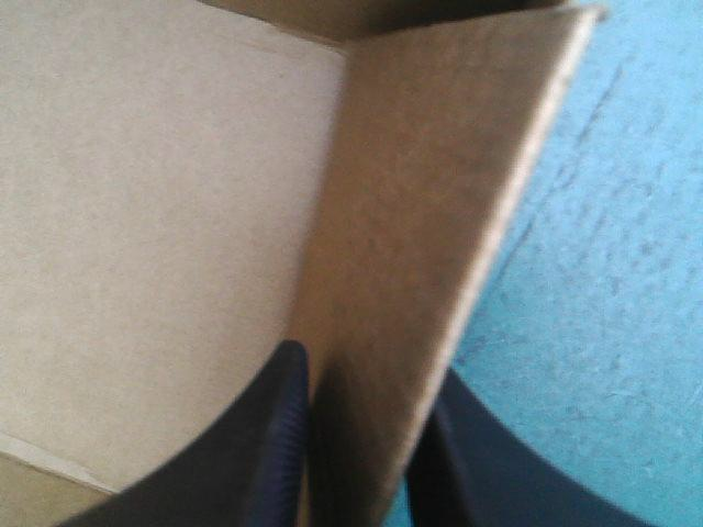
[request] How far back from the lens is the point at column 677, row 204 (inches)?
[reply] 6.8 in
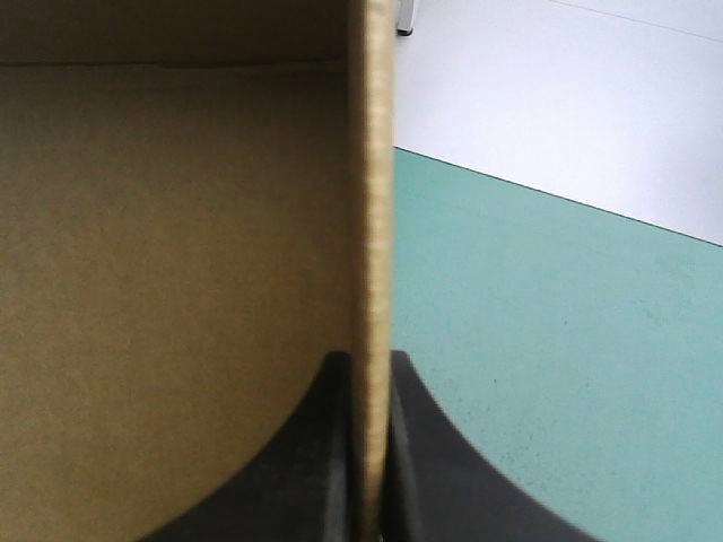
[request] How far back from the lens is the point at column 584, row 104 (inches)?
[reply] 26.3 in
